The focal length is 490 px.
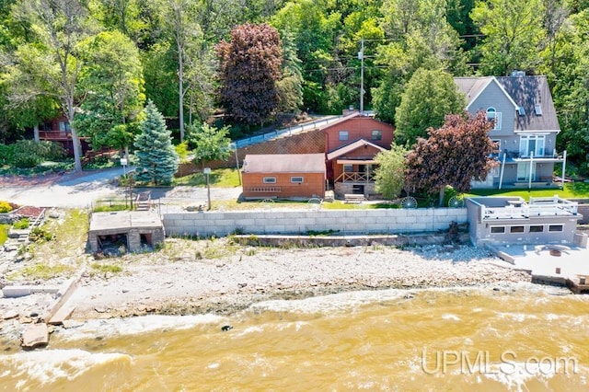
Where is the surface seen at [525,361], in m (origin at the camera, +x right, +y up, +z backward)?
(7.83, -5.59, -16.58)

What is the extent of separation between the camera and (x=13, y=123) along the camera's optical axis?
3925 cm

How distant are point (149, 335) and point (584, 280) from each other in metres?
18.3

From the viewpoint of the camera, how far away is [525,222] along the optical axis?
25375mm

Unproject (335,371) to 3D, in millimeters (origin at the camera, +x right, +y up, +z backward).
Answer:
(1355, -5802, -16219)

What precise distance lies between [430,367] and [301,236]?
11.4m

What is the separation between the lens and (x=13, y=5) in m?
37.2

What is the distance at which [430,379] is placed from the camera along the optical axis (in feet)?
51.5

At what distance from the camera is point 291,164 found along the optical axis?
3042 centimetres

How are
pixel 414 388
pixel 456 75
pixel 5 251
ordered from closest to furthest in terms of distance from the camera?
1. pixel 414 388
2. pixel 5 251
3. pixel 456 75

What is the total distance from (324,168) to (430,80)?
8.36 metres

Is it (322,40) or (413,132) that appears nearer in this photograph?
(413,132)

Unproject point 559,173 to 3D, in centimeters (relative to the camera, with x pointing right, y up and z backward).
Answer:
(1834, 156, -3397)

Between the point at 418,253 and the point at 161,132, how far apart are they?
17882 mm

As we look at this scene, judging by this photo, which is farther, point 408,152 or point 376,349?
point 408,152

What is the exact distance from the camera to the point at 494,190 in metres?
31.0

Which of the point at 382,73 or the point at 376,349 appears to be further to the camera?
the point at 382,73

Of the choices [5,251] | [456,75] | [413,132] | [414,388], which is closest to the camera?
[414,388]

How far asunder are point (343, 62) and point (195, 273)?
33.2m

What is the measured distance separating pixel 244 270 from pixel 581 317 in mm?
14159

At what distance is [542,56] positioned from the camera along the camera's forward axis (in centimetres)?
3888

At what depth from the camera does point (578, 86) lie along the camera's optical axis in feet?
112

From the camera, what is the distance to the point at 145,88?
40.3 metres
